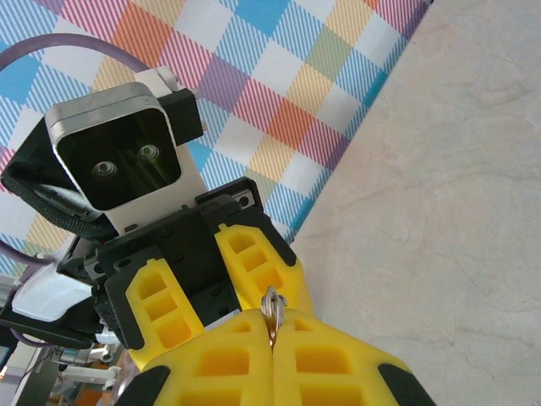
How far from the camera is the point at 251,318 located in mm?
84

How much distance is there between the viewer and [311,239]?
710 mm

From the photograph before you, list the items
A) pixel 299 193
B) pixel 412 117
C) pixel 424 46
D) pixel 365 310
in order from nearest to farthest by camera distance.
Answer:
1. pixel 365 310
2. pixel 412 117
3. pixel 424 46
4. pixel 299 193

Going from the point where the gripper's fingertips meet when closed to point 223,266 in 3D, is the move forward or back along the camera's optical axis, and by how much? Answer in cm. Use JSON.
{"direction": "forward", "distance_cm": 8.8}

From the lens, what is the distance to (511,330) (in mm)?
331

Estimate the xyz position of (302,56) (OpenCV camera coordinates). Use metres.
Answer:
(0.077, -0.321, 0.718)

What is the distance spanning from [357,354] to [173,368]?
3.6 cm

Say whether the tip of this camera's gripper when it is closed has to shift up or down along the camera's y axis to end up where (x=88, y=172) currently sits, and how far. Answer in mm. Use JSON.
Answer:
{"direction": "up", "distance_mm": 48}

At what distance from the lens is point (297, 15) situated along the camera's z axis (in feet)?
2.261

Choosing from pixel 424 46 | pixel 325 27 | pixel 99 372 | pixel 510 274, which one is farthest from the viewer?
pixel 99 372

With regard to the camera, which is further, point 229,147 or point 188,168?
point 229,147

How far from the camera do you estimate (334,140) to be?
0.801 meters

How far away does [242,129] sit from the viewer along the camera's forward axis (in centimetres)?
73.3

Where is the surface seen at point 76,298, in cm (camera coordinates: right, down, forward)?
(-19.9, 9.9, 34.5)

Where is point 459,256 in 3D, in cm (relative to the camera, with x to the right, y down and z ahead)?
(23.9, 6.5, 40.9)

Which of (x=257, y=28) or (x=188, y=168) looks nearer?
(x=188, y=168)

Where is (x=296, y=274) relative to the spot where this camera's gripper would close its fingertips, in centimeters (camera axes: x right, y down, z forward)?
(1.1, -0.7, 4.1)

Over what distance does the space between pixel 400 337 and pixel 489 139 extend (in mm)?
288

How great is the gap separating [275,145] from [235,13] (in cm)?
28.1

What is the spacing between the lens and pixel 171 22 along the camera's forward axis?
24.88 inches

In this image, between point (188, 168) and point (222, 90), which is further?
point (222, 90)

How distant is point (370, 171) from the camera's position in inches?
24.81

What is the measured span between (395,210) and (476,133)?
0.157 metres

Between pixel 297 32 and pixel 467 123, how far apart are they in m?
0.402

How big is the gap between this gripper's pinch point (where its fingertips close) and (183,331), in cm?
4.7

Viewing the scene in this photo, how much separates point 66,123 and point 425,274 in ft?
1.462

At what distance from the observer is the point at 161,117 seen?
13.3 cm
